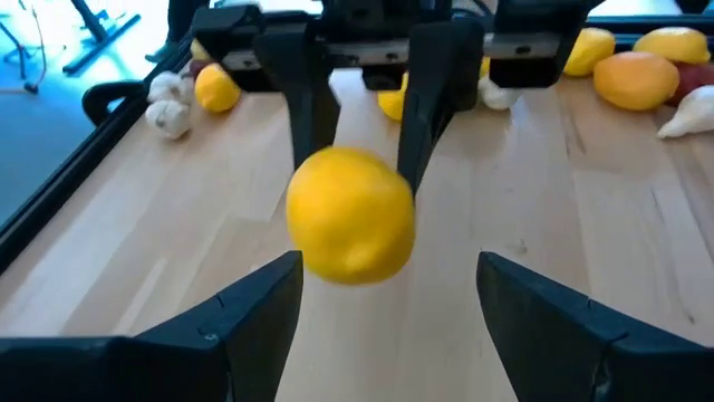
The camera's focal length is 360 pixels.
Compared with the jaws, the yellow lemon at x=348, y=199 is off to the left.
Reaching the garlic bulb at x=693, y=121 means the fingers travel 321 mm right, 12 mm up and 269 mm forward.
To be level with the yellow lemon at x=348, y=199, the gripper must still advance 15 mm.
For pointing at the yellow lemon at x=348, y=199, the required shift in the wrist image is up.
